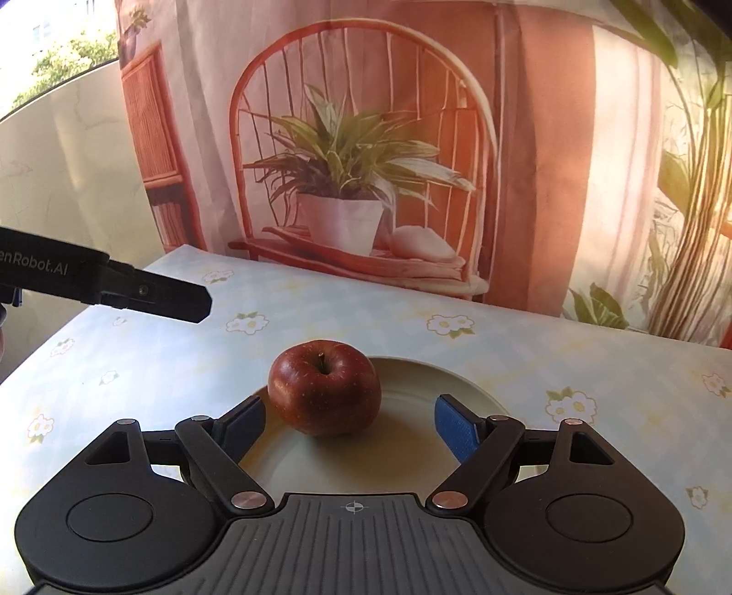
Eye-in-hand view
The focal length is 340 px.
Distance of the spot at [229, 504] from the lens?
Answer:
5.6 centimetres
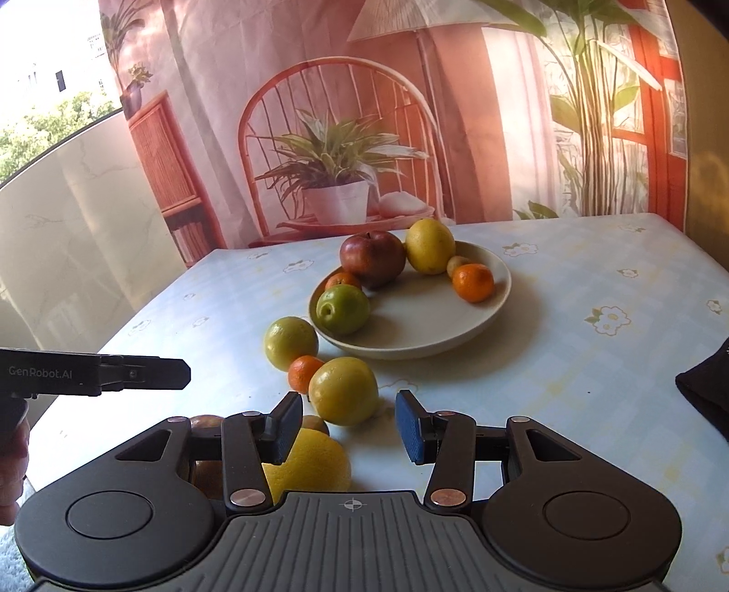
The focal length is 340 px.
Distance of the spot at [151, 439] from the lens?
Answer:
7.4 centimetres
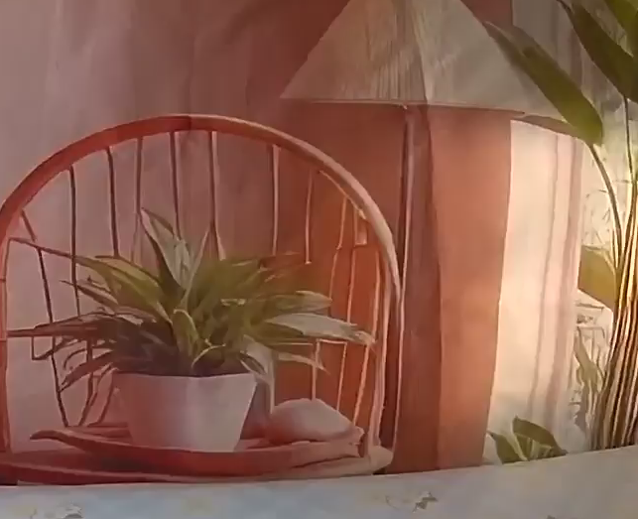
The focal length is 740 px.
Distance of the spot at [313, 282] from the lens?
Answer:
67.6 centimetres
